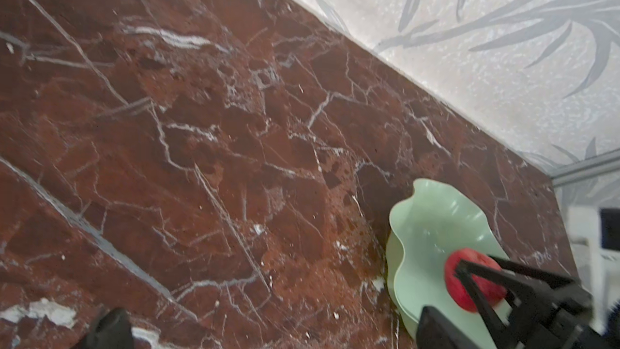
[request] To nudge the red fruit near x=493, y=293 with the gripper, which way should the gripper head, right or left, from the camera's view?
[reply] right
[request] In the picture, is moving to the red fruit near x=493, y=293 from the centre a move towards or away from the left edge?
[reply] away from
